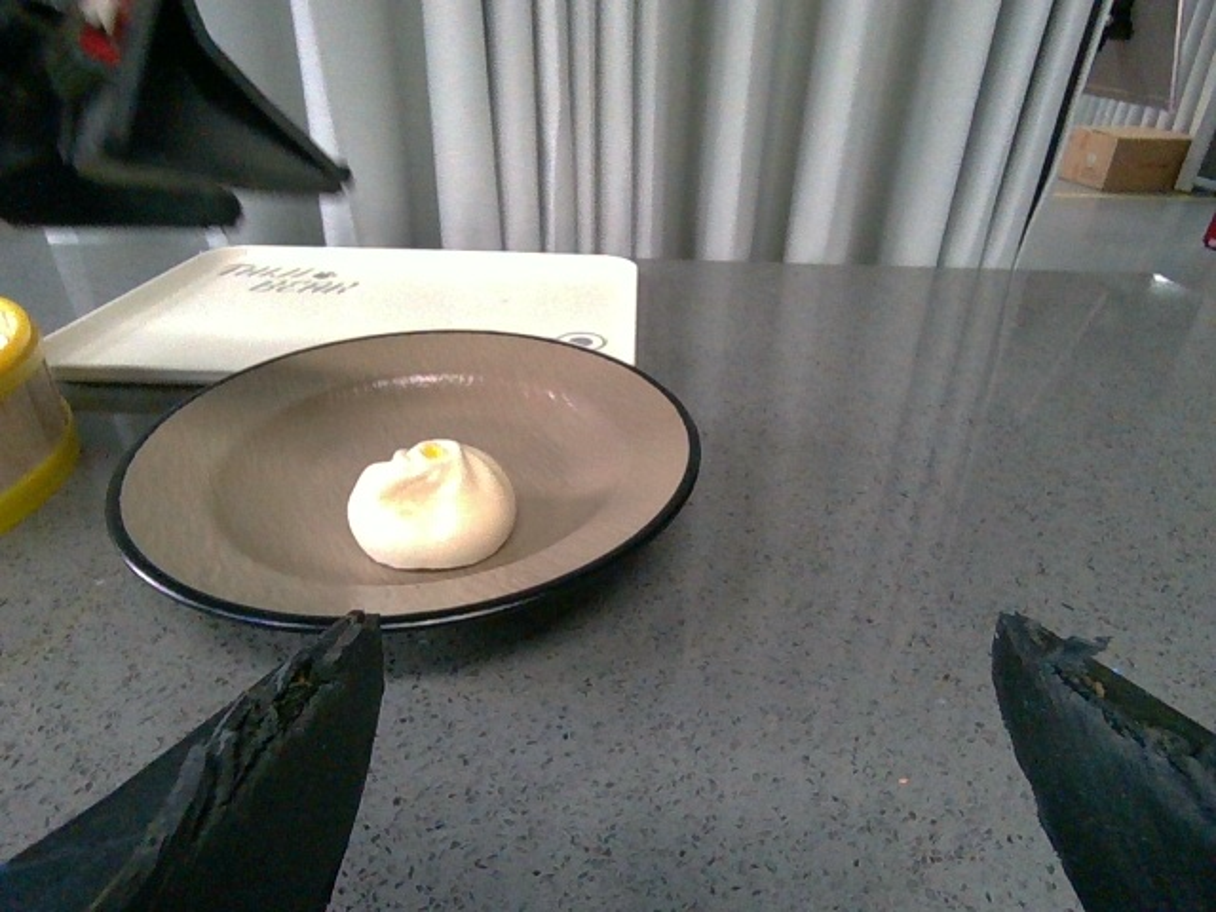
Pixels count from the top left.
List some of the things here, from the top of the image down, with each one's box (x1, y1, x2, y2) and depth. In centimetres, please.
yellow jar: [0, 298, 80, 534], 34.5 cm
brown bowl: [108, 332, 699, 629], 28.7 cm

